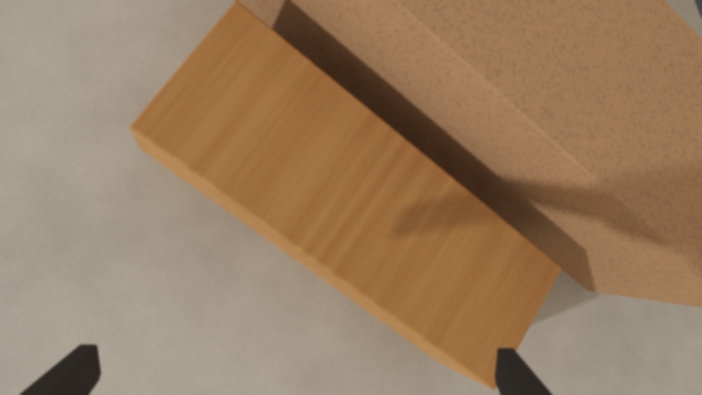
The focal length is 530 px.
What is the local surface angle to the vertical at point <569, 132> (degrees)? 90
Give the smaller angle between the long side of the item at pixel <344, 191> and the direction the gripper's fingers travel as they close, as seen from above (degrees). 35
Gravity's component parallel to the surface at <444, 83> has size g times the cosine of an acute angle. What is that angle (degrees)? 0
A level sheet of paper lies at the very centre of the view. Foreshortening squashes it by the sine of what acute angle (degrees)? 72
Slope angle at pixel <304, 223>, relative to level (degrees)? 0
